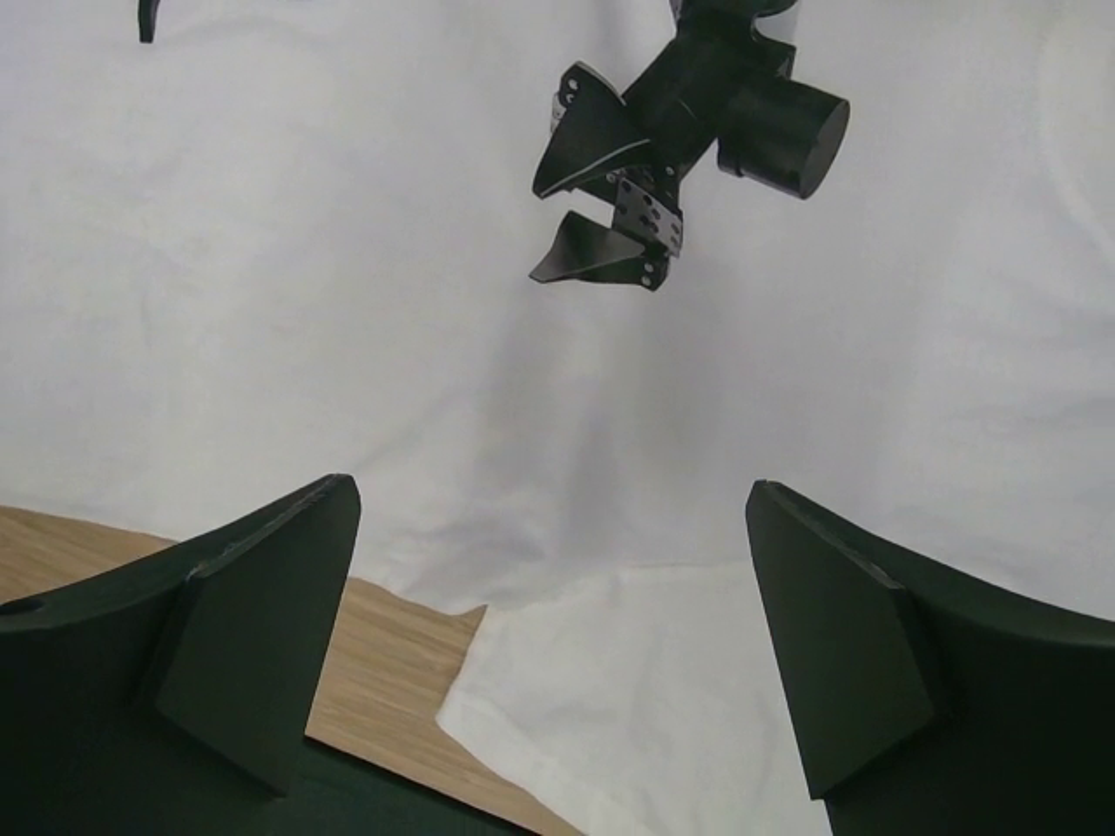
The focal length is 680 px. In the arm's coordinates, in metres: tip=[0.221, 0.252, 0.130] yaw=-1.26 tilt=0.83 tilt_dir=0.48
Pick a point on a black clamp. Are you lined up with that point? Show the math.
Black clamp: pixel (671, 140)
Spot straight below the gripper: (609, 447)
Gap right in the image ≈ 0.023 m
Gap up in the image ≈ 0.111 m
Image right, in the arm's axes = (cos(yaw), sin(yaw)) = (cos(-1.26), sin(-1.26)) = (0.306, -0.952)
Image up, in the arm's axes = (-sin(yaw), cos(yaw)) = (0.952, 0.306)
Move = gap right · image right + gap up · image up = 0.023 · (0.306, -0.952) + 0.111 · (0.952, 0.306) = (0.113, 0.012) m
New position = tip + move = (0.221, 0.252) + (0.113, 0.012) = (0.334, 0.264) m
Length of the move = √(0.113² + 0.012²) = 0.114 m
Lined up (within 0.02 m)? 0.114 ≥ 0.02, so no
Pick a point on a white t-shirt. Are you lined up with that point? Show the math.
White t-shirt: pixel (349, 262)
Spot straight below the gripper: (609, 447)
Gap right in the image ≈ -0.105 m
Gap up in the image ≈ 0.073 m
Image right, in the arm's axes = (cos(yaw), sin(yaw)) = (cos(-1.26), sin(-1.26)) = (0.306, -0.952)
Image up, in the arm's axes = (-sin(yaw), cos(yaw)) = (0.952, 0.306)
Move = gap right · image right + gap up · image up = -0.105 · (0.306, -0.952) + 0.073 · (0.952, 0.306) = (0.037, 0.122) m
New position = tip + move = (0.221, 0.252) + (0.037, 0.122) = (0.258, 0.374) m
Length of the move = √(0.037² + 0.122²) = 0.127 m
Lined up (within 0.02 m)? 0.127 ≥ 0.02, so no
